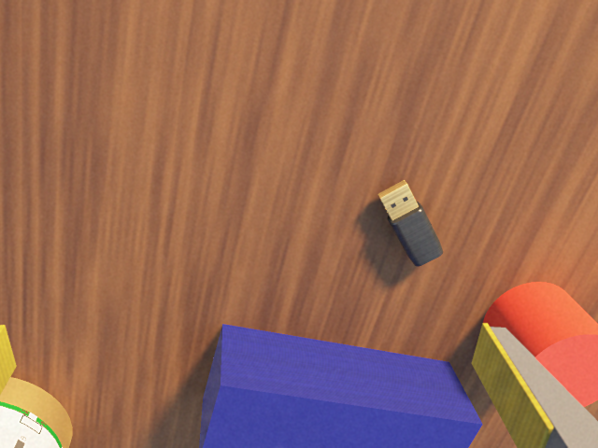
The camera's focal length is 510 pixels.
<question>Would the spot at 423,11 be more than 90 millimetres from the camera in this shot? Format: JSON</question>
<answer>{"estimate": true}</answer>
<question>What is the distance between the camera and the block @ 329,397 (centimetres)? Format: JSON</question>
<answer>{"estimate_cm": 21.2}</answer>
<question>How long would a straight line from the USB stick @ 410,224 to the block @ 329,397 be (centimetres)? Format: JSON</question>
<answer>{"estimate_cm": 7.9}</answer>
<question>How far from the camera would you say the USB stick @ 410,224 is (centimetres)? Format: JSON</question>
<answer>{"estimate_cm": 20.9}</answer>
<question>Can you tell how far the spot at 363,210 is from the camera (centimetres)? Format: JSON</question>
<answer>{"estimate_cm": 21.5}</answer>
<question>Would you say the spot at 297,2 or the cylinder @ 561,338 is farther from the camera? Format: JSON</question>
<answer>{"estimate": "cylinder @ 561,338"}</answer>
